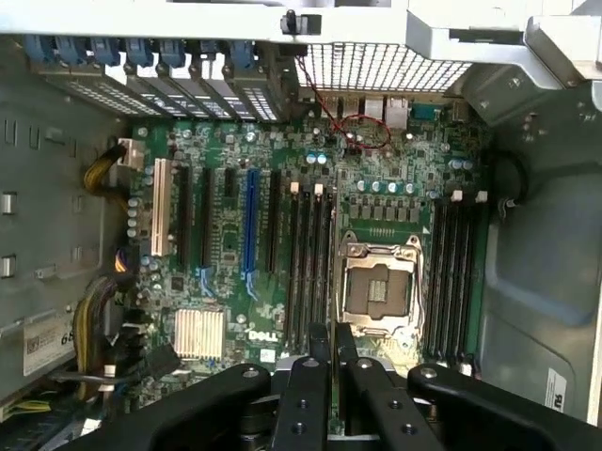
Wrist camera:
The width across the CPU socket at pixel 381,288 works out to 6.7 centimetres.
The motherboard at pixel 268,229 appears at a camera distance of 32.9 centimetres.
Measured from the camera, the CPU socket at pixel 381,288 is 32.8 centimetres away.
